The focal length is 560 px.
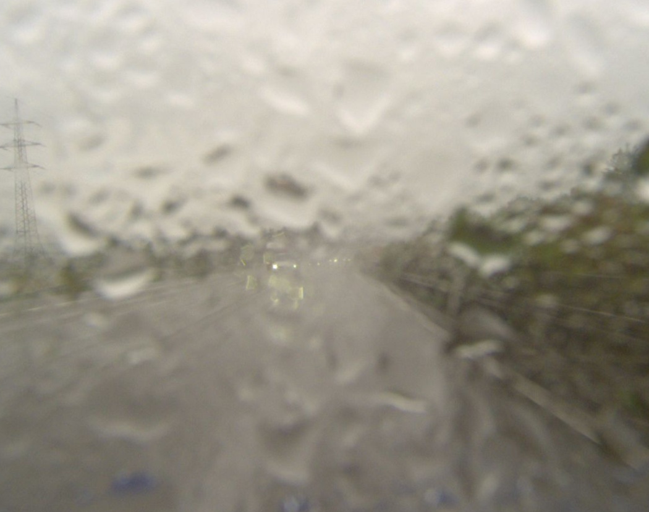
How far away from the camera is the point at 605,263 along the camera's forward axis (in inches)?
333

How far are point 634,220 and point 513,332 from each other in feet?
8.93

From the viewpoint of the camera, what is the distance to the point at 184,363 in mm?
9011

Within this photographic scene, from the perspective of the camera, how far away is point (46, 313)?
18.6 meters

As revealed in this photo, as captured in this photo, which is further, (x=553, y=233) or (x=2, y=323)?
(x=2, y=323)

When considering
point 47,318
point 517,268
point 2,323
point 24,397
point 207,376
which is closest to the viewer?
point 24,397

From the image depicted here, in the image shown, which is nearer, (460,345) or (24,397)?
(24,397)

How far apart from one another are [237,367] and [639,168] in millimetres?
63590

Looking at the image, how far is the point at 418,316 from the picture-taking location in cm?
1452

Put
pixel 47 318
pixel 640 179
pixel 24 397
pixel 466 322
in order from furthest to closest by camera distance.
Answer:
pixel 640 179
pixel 47 318
pixel 466 322
pixel 24 397

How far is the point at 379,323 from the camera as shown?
1228 centimetres

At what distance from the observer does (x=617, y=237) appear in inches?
332

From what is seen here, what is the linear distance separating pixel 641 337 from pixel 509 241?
2549 millimetres

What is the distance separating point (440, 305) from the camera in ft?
46.9

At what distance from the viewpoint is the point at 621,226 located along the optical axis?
341 inches

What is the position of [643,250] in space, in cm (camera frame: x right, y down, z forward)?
(472, -7, 839)

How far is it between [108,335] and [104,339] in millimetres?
250

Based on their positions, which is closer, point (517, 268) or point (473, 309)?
point (517, 268)

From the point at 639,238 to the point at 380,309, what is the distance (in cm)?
650

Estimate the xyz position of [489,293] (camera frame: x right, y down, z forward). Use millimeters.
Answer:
(2976, 683, 10224)

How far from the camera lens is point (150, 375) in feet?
27.0

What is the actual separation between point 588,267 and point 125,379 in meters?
7.11

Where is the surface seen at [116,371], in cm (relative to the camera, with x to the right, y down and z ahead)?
(-317, 176, 849)
